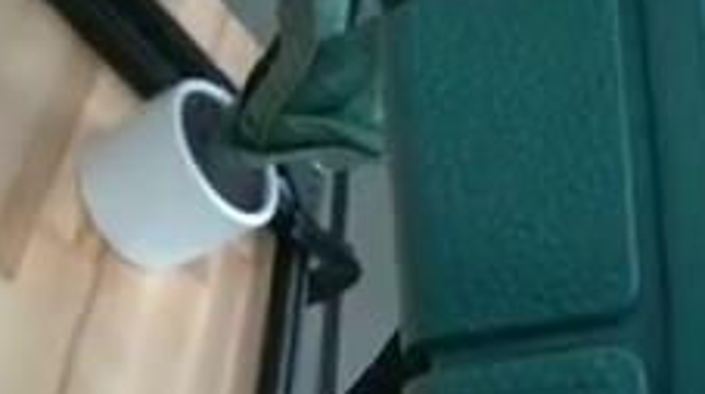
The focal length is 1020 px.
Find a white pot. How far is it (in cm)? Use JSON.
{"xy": [169, 212], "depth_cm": 57.6}
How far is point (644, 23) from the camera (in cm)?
6.6
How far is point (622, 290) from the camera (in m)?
0.06
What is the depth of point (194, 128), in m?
0.59
